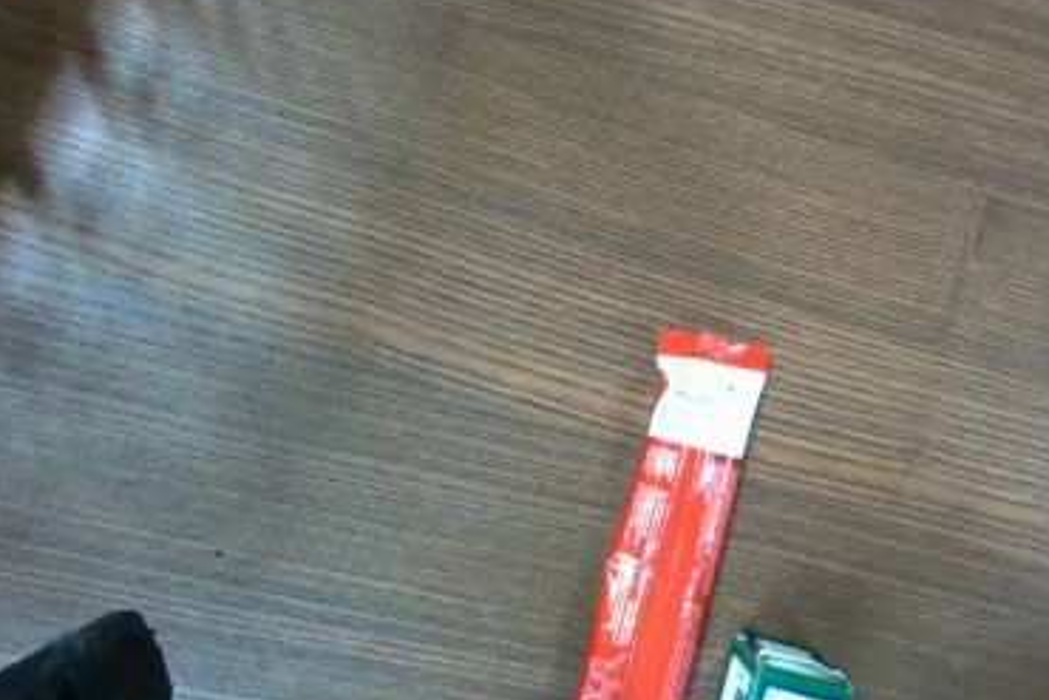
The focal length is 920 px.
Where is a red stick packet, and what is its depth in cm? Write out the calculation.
Pixel: (715, 367)
Opposite edges: (601, 583), (703, 609)
Size in pixels = √((703 − 601)² + (609 − 583)²) = 105 px
Actual size ≈ 2.8 cm
Distance from the camera = focal length × actual size ÷ size in pixels = 920 × 2.8 ÷ 105 = 24.5 cm
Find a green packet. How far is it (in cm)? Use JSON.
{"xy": [783, 698], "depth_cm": 22.4}
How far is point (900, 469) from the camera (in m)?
0.267
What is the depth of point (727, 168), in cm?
26.8
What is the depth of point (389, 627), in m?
0.245
